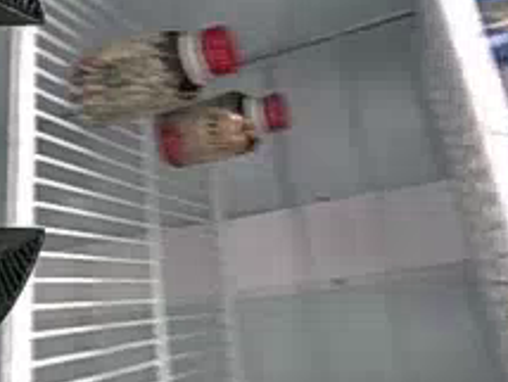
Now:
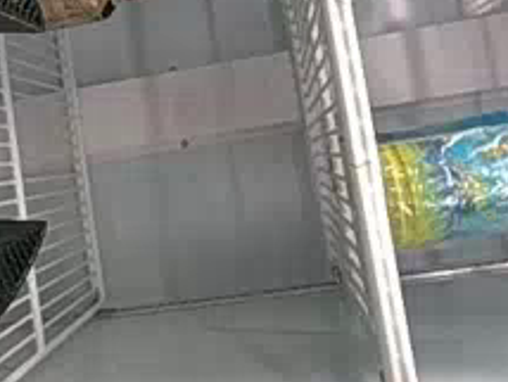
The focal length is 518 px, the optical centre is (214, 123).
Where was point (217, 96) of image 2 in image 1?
[371, 230]
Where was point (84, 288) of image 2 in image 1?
out of view
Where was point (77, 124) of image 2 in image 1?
[224, 258]
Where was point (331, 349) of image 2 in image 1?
out of view
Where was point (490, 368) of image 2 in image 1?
out of view
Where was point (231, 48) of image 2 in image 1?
[384, 177]
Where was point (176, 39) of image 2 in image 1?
[325, 169]
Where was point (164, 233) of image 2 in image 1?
out of view
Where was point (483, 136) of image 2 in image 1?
out of view
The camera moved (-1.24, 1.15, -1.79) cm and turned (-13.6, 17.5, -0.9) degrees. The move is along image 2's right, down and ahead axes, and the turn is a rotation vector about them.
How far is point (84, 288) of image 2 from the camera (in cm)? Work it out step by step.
Same point in image 1: out of view, so can't triangulate
Estimated depth ≈ 61.5 cm
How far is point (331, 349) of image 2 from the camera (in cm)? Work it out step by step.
Same point in image 1: out of view, so can't triangulate
Estimated depth ≈ 39.9 cm
